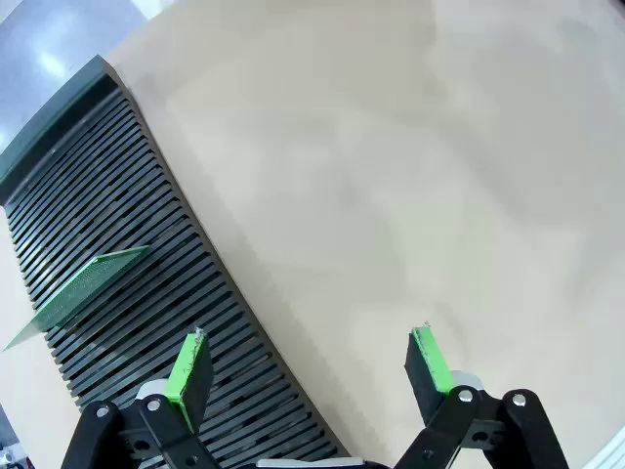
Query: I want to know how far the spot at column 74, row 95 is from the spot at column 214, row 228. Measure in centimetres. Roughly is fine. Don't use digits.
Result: eighteen centimetres
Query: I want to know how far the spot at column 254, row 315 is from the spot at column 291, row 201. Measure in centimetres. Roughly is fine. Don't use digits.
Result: nine centimetres
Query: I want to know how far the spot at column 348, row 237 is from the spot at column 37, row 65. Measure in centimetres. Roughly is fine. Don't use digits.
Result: one hundred sixty-four centimetres
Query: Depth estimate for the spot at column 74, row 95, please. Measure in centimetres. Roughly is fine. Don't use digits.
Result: twenty-four centimetres
